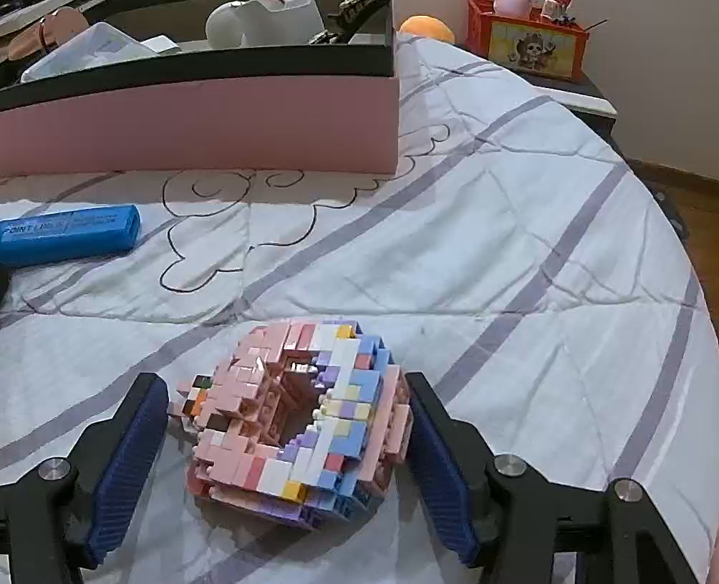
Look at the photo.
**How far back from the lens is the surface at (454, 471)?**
79 millimeters

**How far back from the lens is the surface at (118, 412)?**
87 millimeters

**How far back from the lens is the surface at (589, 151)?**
211 millimeters

